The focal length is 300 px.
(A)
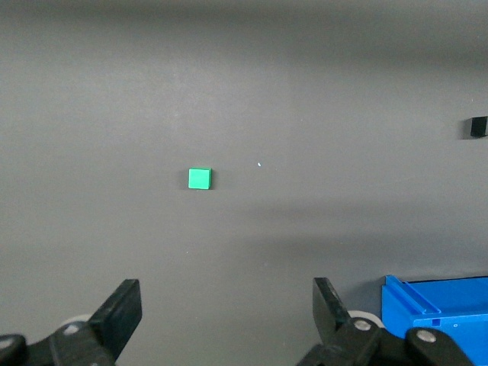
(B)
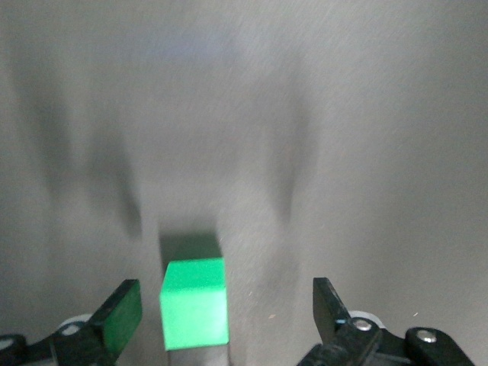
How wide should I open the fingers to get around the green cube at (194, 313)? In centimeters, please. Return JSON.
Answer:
{"result_cm": 3.6}
